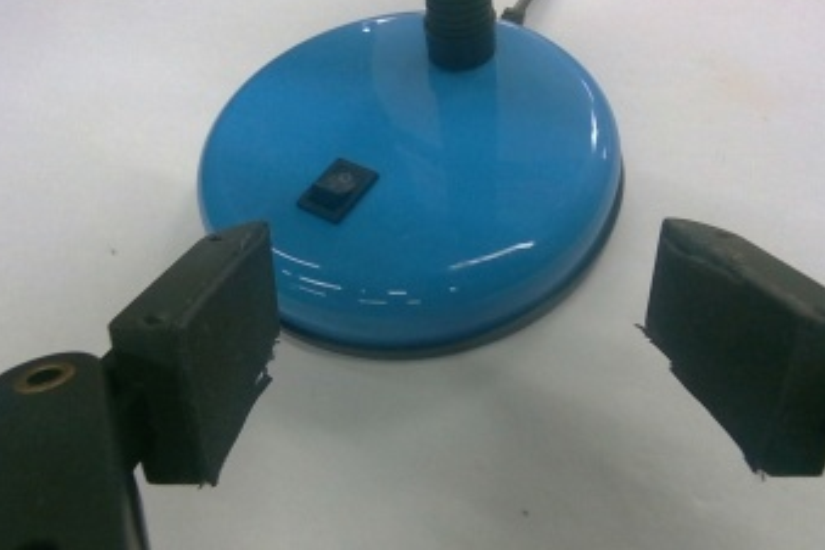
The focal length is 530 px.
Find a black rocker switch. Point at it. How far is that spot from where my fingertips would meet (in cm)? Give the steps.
Where the fingertips would meet: pixel (466, 288), depth ≈ 11.2 cm
Black rocker switch: pixel (339, 188), depth ≈ 15.4 cm
Ahead = object depth − fingertip depth = 15.4 − 11.2 = 4.2 cm
Right of the fingertips ≈ -3.4 cm
Down from the fingertips ≈ -2.6 cm
Total distance = √(ahead² + right² + down²) = √(4.2² + (-3.4)² + (-2.6)²) = 6.0 cm
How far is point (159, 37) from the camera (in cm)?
25.9
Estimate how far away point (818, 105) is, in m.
0.191
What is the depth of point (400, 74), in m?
0.183
